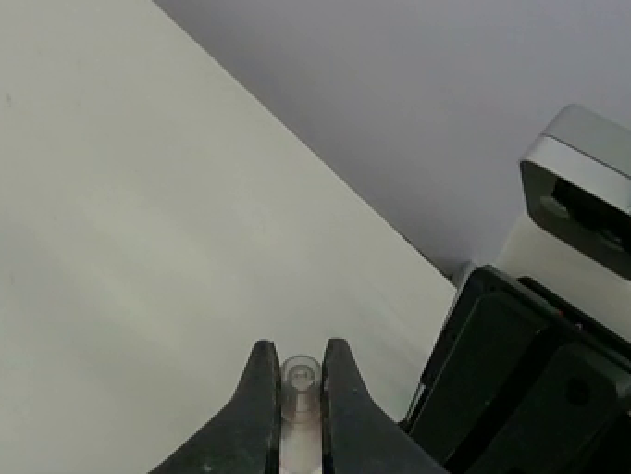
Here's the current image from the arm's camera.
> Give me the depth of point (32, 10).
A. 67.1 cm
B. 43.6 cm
A
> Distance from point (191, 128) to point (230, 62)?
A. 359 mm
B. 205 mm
B
